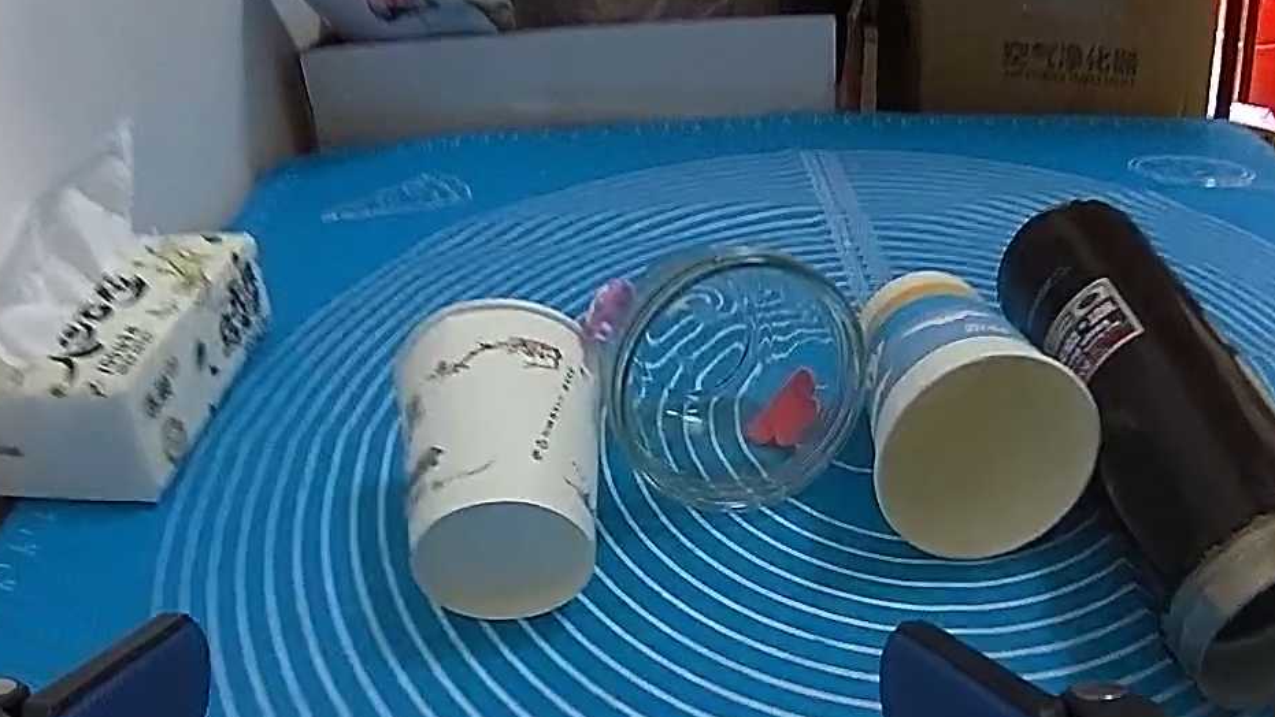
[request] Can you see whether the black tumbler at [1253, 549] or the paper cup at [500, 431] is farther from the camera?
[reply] paper cup
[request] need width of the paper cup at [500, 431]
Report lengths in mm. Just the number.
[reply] 55
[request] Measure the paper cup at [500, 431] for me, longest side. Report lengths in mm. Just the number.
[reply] 99
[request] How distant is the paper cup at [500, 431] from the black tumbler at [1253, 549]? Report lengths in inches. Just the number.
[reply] 8.1
